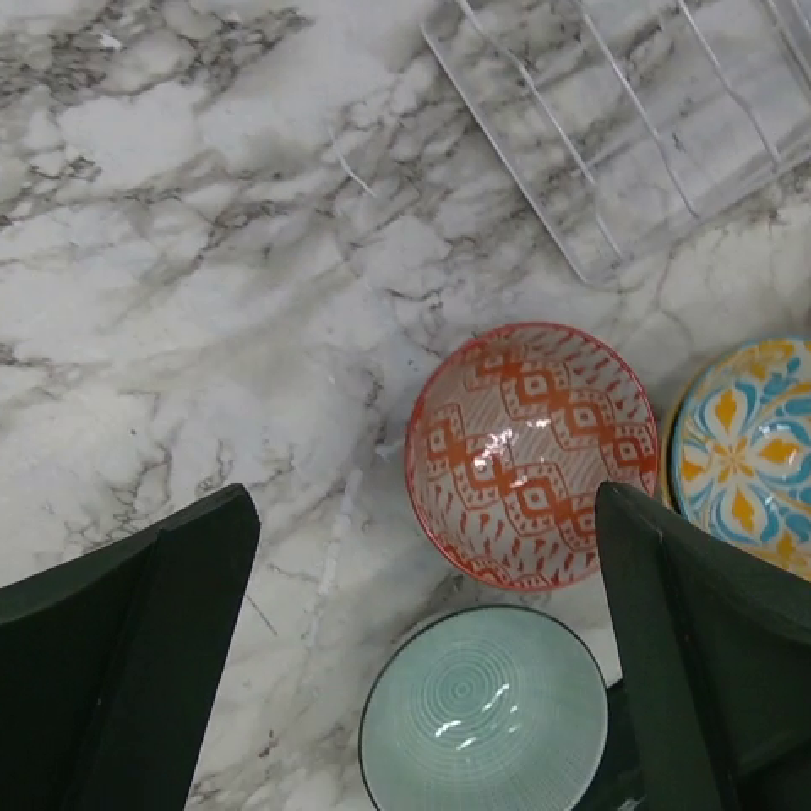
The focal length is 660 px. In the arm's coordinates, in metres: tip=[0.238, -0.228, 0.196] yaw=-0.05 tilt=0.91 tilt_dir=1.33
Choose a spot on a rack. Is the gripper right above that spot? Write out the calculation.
Rack: at (637, 117)
Going straight down, the gripper lands at: (351, 455)
Error right in the picture ≈ 0.152 m
Error up in the picture ≈ 0.181 m
Picture right, in the arm's axes = (cos(yaw), sin(yaw)) = (cos(-0.05), sin(-0.05)) = (0.999, -0.050)
Picture up, in the arm's axes = (-sin(yaw), cos(yaw)) = (0.050, 0.999)
Move = error right · picture right + error up · picture up = 0.152 · (0.999, -0.050) + 0.181 · (0.050, 0.999) = (0.161, 0.173) m
Goal = tip + move = (0.238, -0.228) + (0.161, 0.173) = (0.399, -0.055) m
Length of the move = √(0.161² + 0.173²) = 0.236 m
Lined up (within 0.02 m)? 0.236 ≥ 0.02, so no
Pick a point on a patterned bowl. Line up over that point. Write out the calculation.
Patterned bowl: at (536, 414)
Going straight down, the gripper lands at: (351, 455)
Error right in the picture ≈ 0.091 m
Error up in the picture ≈ 0.020 m
Picture right, in the arm's axes = (cos(yaw), sin(yaw)) = (cos(-0.05), sin(-0.05)) = (0.999, -0.050)
Picture up, in the arm's axes = (-sin(yaw), cos(yaw)) = (0.050, 0.999)
Move = error right · picture right + error up · picture up = 0.091 · (0.999, -0.050) + 0.020 · (0.050, 0.999) = (0.092, 0.015) m
Goal = tip + move = (0.238, -0.228) + (0.092, 0.015) = (0.330, -0.213) m
Length of the move = √(0.092² + 0.015²) = 0.093 m
Lined up already (within 0.02 m)? 0.093 ≥ 0.02, so no
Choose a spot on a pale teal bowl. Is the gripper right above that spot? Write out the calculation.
Pale teal bowl: at (487, 713)
Going straight down, the gripper lands at: (351, 455)
Error right in the picture ≈ 0.067 m
Error up in the picture ≈ -0.131 m
Picture right, in the arm's axes = (cos(yaw), sin(yaw)) = (cos(-0.05), sin(-0.05)) = (0.999, -0.050)
Picture up, in the arm's axes = (-sin(yaw), cos(yaw)) = (0.050, 0.999)
Move = error right · picture right + error up · picture up = 0.067 · (0.999, -0.050) + (-0.131) · (0.050, 0.999) = (0.060, -0.134) m
Goal = tip + move = (0.238, -0.228) + (0.060, -0.134) = (0.298, -0.362) m
Length of the move = √(0.060² + (-0.134)²) = 0.147 m
Lined up (within 0.02 m)? 0.147 ≥ 0.02, so no
